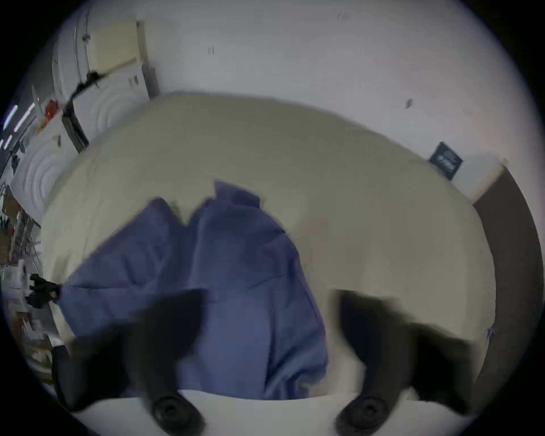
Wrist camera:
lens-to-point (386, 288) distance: 189 millimeters
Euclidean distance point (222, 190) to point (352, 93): 654 millimeters
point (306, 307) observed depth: 176 millimeters
